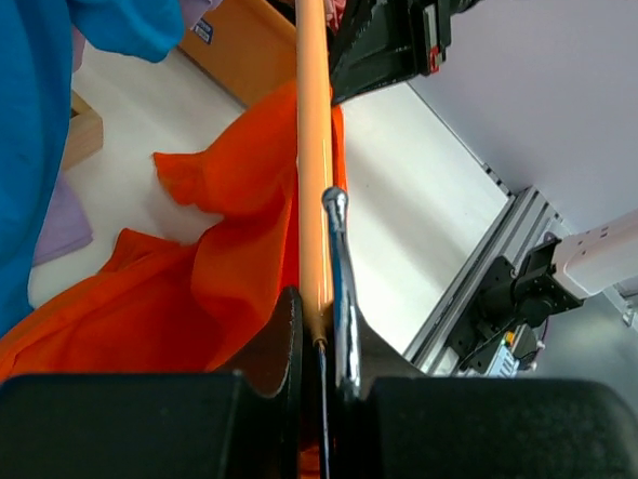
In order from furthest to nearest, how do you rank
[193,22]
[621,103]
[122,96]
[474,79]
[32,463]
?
1. [474,79]
2. [621,103]
3. [122,96]
4. [193,22]
5. [32,463]

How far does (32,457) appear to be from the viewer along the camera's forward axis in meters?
0.03

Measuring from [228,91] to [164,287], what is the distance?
11.59 inches

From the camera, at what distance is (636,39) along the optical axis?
58.0 cm

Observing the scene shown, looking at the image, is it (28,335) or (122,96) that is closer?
(28,335)

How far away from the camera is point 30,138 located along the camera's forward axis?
270mm

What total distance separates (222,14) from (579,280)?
1.629ft

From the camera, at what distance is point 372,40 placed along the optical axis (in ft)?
1.01

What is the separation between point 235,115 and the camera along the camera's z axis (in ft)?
1.83

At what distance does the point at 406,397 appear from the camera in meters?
0.04

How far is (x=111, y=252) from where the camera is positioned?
42.4cm

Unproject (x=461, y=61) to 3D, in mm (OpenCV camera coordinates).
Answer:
(252, -316, 741)

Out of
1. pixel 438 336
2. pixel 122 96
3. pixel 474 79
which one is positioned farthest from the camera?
pixel 474 79

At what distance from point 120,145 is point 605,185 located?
0.76m

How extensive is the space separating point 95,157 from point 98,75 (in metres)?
0.11

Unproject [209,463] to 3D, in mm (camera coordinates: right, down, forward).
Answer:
(-9, 19, 35)

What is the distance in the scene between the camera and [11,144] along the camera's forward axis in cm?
26.8

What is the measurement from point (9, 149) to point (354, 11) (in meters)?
0.25

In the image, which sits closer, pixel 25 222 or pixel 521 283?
pixel 25 222

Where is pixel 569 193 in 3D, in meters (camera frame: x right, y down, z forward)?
(0.464, -0.086, 0.763)

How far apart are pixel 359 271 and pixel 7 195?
374mm

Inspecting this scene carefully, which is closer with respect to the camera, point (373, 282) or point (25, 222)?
point (25, 222)

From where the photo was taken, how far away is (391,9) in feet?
0.97
